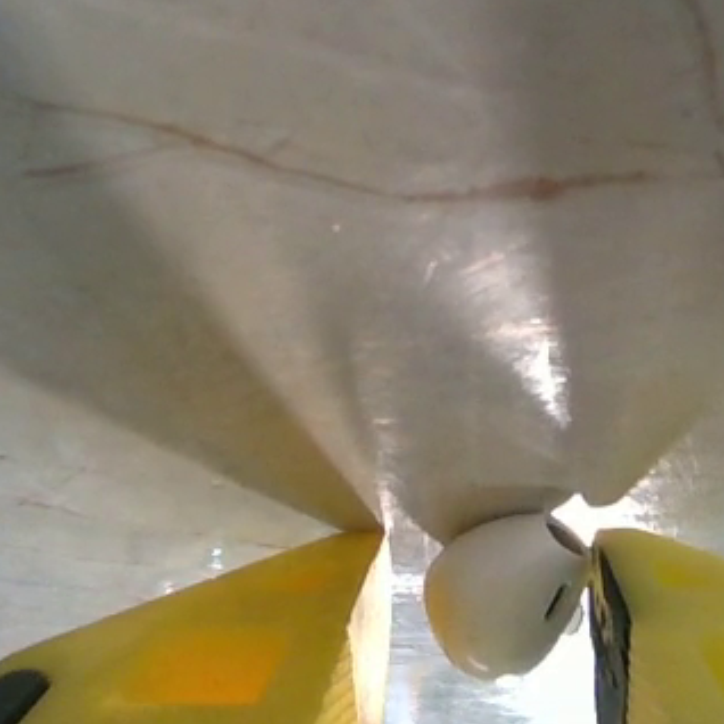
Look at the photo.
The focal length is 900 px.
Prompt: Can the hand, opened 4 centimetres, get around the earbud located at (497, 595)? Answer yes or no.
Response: yes

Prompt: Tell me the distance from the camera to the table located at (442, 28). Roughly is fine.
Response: approximately 4 centimetres

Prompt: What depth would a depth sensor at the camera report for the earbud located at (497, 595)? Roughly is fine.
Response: approximately 8 centimetres

